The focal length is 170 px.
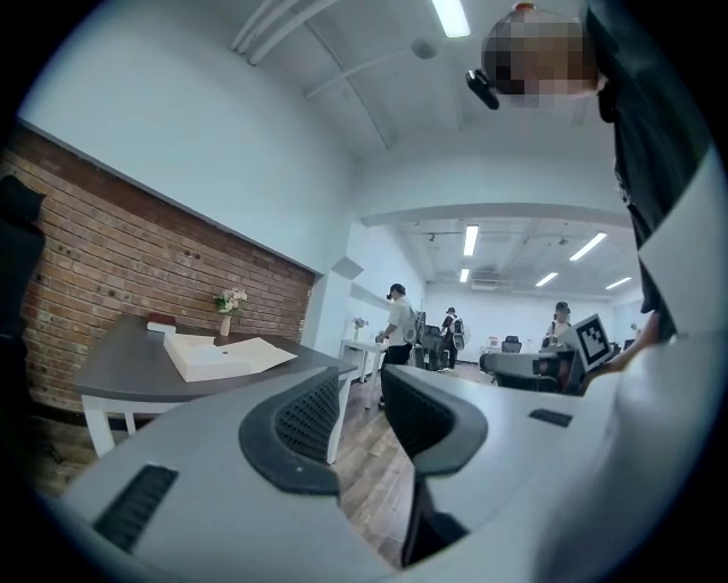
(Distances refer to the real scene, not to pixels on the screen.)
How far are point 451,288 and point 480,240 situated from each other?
7.820 feet

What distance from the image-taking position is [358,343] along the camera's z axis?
6.888ft

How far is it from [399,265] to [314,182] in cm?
262.6

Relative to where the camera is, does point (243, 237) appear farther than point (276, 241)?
No

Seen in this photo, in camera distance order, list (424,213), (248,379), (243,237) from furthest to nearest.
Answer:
(424,213)
(243,237)
(248,379)

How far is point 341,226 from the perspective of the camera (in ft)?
5.845

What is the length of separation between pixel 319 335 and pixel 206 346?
3.499 ft

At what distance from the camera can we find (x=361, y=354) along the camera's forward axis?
265.1cm

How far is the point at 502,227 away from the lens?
2.735 meters

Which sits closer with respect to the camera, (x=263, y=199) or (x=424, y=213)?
(x=263, y=199)

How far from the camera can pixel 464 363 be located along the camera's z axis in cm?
460.1

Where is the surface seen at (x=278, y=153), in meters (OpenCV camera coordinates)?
(-0.675, -1.081, 1.105)

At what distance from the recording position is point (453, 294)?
17.675 ft

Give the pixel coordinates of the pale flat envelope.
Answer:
(222,356)

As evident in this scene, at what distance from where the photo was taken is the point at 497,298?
4.744m

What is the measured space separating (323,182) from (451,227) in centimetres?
271.3

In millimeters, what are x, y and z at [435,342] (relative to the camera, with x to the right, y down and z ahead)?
(1320, 1005, 2852)

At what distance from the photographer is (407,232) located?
369.0cm
